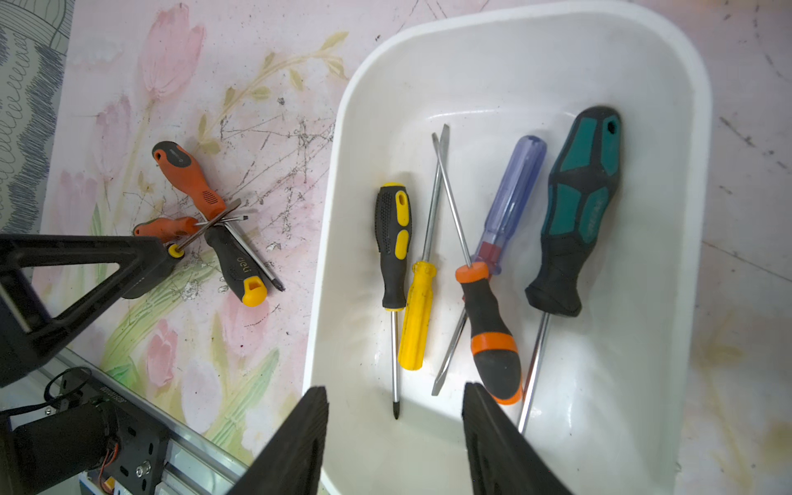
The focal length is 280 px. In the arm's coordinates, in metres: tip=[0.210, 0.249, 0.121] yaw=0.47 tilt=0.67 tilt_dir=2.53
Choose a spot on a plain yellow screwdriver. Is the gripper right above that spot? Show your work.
Plain yellow screwdriver: pixel (418, 318)
Going straight down, the gripper lands at: (447, 337)
Error right in the picture: about -0.017 m
Error up in the picture: about 0.013 m
Picture right, in the arm's axes = (cos(yaw), sin(yaw)) = (cos(0.47), sin(0.47)) = (0.892, 0.453)
Picture up, in the arm's axes = (-sin(yaw), cos(yaw)) = (-0.453, 0.892)
Move = error right * picture right + error up * picture up = -0.017 * (0.892, 0.453) + 0.013 * (-0.453, 0.892) = (-0.021, 0.004) m
Target = tip + move = (0.210, 0.249) + (-0.021, 0.004) = (0.189, 0.253) m
Length of the move = sqrt((-0.021)^2 + 0.004^2) = 0.021 m
Lined up (within 0.02 m)? 0.021 >= 0.02, so no
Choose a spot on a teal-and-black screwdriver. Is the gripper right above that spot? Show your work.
Teal-and-black screwdriver: pixel (574, 206)
Going straight down, the gripper lands at: (447, 337)
Error right in the picture: about 0.074 m
Error up in the picture: about 0.075 m
Picture right, in the arm's axes = (cos(yaw), sin(yaw)) = (cos(0.47), sin(0.47)) = (0.892, 0.453)
Picture up, in the arm's axes = (-sin(yaw), cos(yaw)) = (-0.453, 0.892)
Move = error right * picture right + error up * picture up = 0.074 * (0.892, 0.453) + 0.075 * (-0.453, 0.892) = (0.032, 0.100) m
Target = tip + move = (0.210, 0.249) + (0.032, 0.100) = (0.242, 0.349) m
Length of the move = sqrt(0.032^2 + 0.100^2) = 0.105 m
Lined up (within 0.02 m)? 0.105 >= 0.02, so no
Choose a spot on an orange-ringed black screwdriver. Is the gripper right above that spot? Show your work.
Orange-ringed black screwdriver: pixel (489, 329)
Going straight down, the gripper lands at: (447, 337)
Error right in the picture: about 0.029 m
Error up in the picture: about 0.011 m
Picture right, in the arm's axes = (cos(yaw), sin(yaw)) = (cos(0.47), sin(0.47)) = (0.892, 0.453)
Picture up, in the arm's axes = (-sin(yaw), cos(yaw)) = (-0.453, 0.892)
Move = error right * picture right + error up * picture up = 0.029 * (0.892, 0.453) + 0.011 * (-0.453, 0.892) = (0.021, 0.023) m
Target = tip + move = (0.210, 0.249) + (0.021, 0.023) = (0.231, 0.272) m
Length of the move = sqrt(0.021^2 + 0.023^2) = 0.031 m
Lined up (within 0.02 m)? 0.031 >= 0.02, so no
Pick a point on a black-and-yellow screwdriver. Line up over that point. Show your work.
Black-and-yellow screwdriver: pixel (392, 244)
Going straight down, the gripper lands at: (447, 337)
Error right in the picture: about -0.032 m
Error up in the picture: about 0.060 m
Picture right, in the arm's axes = (cos(yaw), sin(yaw)) = (cos(0.47), sin(0.47)) = (0.892, 0.453)
Picture up, in the arm's axes = (-sin(yaw), cos(yaw)) = (-0.453, 0.892)
Move = error right * picture right + error up * picture up = -0.032 * (0.892, 0.453) + 0.060 * (-0.453, 0.892) = (-0.056, 0.039) m
Target = tip + move = (0.210, 0.249) + (-0.056, 0.039) = (0.154, 0.288) m
Length of the move = sqrt((-0.056)^2 + 0.039^2) = 0.068 m
Already lined up (within 0.02 m)? 0.068 >= 0.02, so no
